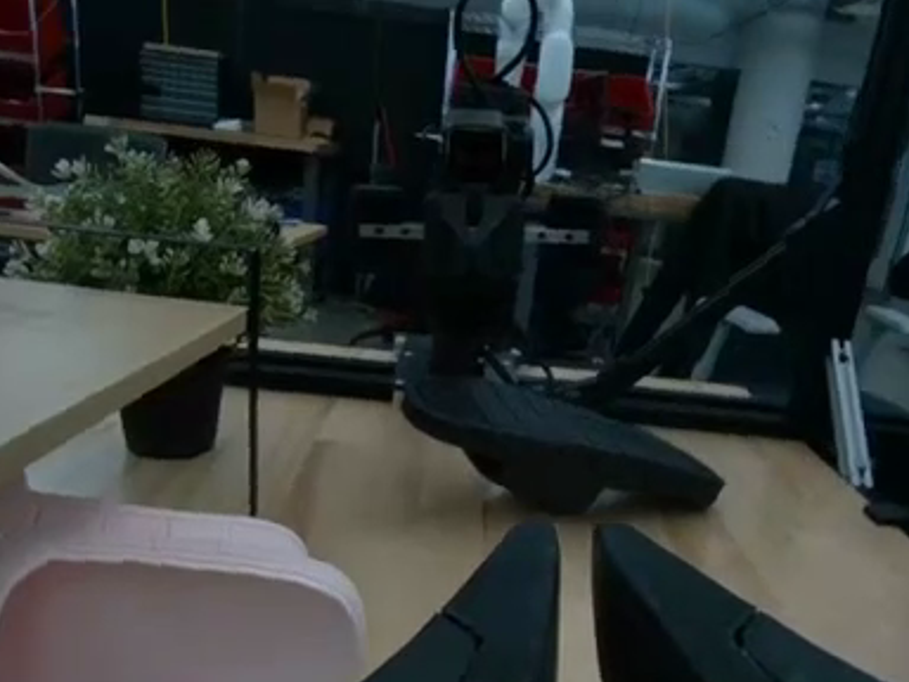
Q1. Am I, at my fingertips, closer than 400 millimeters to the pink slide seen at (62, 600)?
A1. Yes.

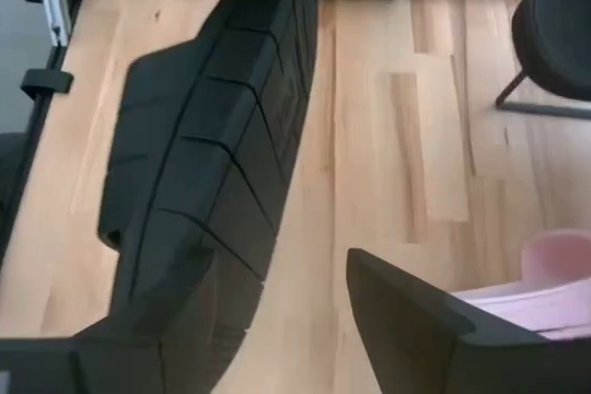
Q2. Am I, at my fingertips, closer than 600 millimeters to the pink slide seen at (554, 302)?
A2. Yes.

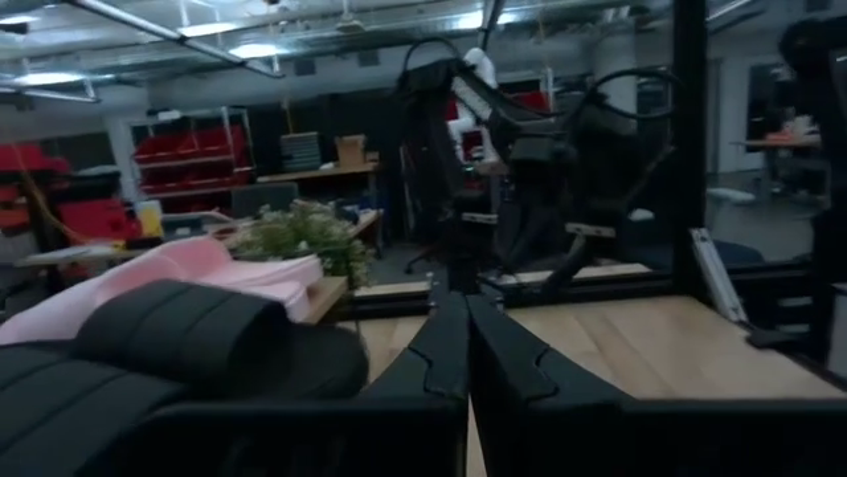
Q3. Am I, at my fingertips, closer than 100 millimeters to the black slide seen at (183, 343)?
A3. No.

